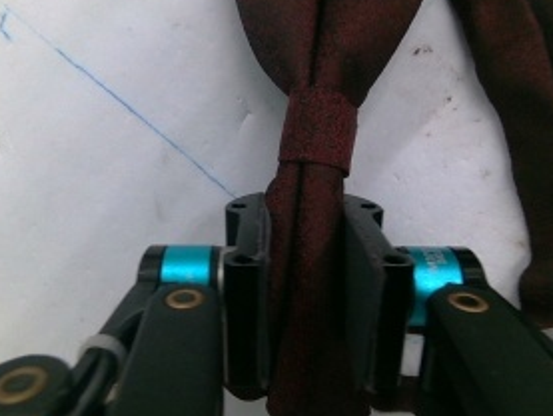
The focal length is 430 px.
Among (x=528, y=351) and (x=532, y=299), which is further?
(x=532, y=299)

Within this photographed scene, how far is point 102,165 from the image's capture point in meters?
0.120

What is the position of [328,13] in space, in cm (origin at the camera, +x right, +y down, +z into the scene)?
(1.0, -4.0, 8.9)

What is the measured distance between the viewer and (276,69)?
93mm

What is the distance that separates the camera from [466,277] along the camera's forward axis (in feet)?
0.252

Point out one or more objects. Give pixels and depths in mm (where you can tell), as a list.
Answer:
- white table cover (34, 171): 121 mm
- dark red bow tie (316, 91)

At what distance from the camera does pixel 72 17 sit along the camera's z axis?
121mm

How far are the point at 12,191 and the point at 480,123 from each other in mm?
130

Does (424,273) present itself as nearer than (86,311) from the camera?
Yes

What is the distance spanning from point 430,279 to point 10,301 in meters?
0.113

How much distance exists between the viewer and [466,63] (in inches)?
4.55

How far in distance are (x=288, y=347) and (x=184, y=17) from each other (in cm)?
9.2

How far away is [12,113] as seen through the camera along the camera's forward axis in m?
0.121

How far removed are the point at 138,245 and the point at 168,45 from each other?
56 mm

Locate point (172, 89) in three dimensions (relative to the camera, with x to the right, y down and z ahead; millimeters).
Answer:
(-29, -33, 119)

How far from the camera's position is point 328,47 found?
0.287 ft

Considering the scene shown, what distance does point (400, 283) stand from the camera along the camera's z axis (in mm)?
68

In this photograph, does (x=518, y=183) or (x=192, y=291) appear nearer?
(x=192, y=291)
